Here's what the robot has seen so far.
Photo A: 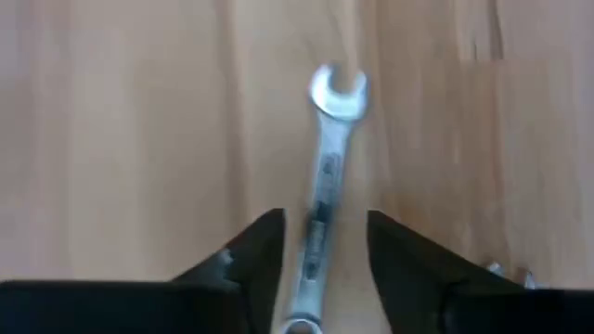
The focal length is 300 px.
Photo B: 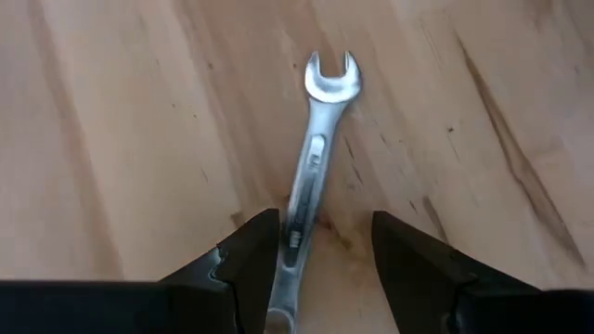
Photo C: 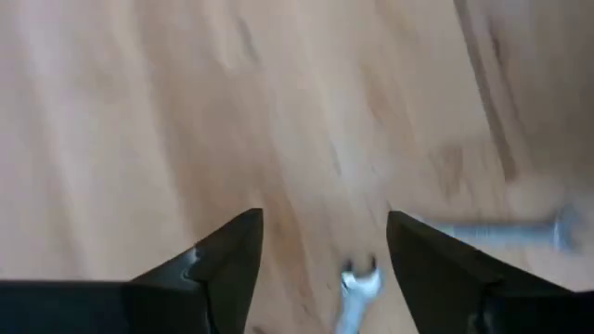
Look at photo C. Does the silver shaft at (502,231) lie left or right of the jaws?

Right

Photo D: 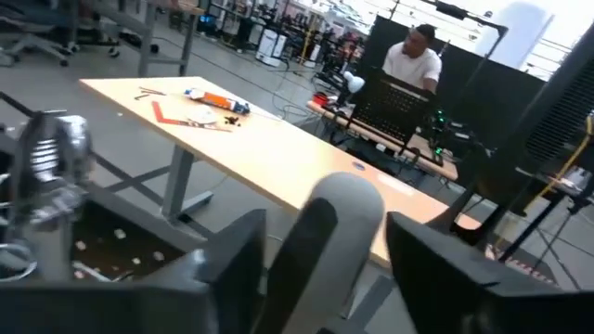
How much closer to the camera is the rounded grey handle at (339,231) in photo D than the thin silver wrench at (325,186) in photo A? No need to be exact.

3cm

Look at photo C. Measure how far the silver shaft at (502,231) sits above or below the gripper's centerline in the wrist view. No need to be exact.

3cm down

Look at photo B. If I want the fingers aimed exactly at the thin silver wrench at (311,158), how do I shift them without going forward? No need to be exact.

1cm left; 2cm up

